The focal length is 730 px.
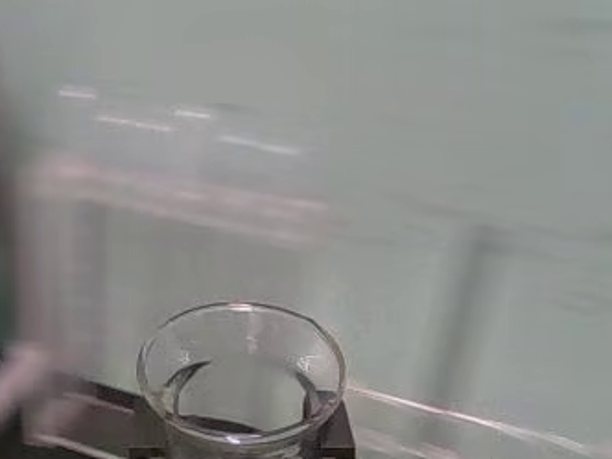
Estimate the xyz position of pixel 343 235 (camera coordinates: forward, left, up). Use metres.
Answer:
(0.430, -0.021, -0.003)

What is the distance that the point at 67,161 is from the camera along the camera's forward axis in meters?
0.391

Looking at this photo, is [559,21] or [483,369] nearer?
[559,21]

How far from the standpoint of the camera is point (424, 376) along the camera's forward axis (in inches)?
17.74

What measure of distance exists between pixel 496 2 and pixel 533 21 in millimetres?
20

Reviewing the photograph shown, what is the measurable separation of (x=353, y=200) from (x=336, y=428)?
0.274 metres

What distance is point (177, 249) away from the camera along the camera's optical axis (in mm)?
453

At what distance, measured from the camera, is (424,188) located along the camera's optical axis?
1.338 ft

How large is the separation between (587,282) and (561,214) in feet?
0.133

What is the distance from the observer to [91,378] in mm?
515

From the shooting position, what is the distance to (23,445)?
44.7 centimetres

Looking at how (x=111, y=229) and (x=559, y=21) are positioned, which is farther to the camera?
(x=111, y=229)

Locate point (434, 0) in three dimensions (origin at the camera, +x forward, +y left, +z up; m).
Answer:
(0.369, -0.063, 0.115)

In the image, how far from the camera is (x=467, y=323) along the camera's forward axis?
43.2 centimetres

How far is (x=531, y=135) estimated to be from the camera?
1.260ft

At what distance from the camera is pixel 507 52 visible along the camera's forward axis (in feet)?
1.218

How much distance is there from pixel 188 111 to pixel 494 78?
0.169 meters

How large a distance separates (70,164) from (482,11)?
0.753 feet

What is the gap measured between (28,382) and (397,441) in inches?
9.69

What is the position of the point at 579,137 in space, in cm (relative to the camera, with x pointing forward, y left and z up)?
(38.0, -13.5, 4.7)
